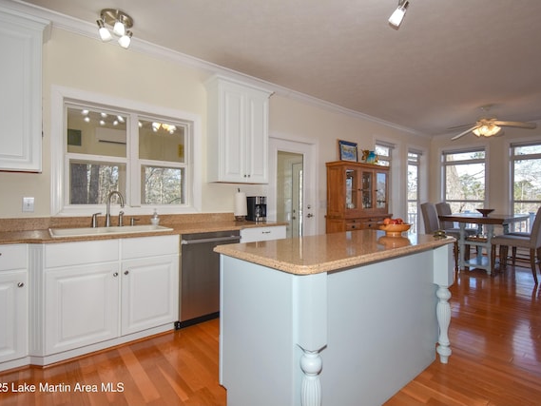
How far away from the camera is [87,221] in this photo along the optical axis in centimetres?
268

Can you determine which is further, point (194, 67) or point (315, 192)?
point (315, 192)

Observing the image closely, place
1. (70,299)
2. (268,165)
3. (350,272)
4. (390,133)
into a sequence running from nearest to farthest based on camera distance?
1. (350,272)
2. (70,299)
3. (268,165)
4. (390,133)

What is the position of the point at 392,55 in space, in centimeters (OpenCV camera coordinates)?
(122, -147, 307)

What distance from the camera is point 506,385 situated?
188 cm

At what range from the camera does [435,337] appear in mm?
2180

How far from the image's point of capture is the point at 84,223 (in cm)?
266

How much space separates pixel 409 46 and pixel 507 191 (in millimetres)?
4515

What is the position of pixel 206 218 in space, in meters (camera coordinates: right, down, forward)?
(-0.69, 0.17, 3.41)

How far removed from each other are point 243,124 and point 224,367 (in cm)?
239

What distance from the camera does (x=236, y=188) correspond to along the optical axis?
12.0 ft

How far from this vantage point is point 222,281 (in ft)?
5.66

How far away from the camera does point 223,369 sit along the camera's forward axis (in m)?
1.72

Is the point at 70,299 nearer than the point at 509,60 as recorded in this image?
Yes

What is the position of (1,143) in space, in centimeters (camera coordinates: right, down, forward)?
(-183, -41, 216)

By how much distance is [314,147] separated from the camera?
449 cm

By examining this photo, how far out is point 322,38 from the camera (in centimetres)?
275

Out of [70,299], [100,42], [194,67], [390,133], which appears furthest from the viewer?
[390,133]

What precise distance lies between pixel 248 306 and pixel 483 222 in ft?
14.1

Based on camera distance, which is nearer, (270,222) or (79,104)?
(79,104)

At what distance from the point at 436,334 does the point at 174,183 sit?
8.96 feet

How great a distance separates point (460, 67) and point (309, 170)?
2141 mm

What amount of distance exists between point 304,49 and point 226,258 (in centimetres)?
225
